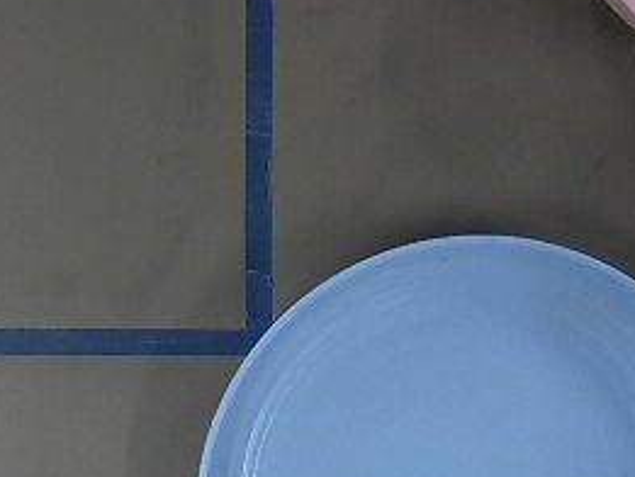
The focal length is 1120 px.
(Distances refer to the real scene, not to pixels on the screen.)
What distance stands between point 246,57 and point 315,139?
3.9 centimetres

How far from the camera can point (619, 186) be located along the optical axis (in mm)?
436

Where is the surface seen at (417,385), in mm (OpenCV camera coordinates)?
(37, 55, 424)

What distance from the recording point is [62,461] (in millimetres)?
415

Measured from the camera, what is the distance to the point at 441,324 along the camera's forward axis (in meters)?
0.42

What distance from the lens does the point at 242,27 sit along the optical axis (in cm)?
42.0

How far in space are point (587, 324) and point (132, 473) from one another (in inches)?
6.99

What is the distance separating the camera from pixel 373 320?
0.42 metres

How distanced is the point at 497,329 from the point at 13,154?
0.19 m

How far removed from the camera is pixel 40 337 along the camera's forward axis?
413 mm

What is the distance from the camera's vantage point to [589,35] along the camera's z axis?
0.43 m

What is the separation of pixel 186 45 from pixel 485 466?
0.19 meters

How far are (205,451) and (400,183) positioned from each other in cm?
12.3

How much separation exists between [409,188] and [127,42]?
11.7 cm

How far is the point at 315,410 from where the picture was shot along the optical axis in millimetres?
418

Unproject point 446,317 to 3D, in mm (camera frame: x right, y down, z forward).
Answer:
(47, 30, 423)

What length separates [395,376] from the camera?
42.3 centimetres

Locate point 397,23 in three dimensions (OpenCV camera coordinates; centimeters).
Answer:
(2.9, -7.8, 42.6)
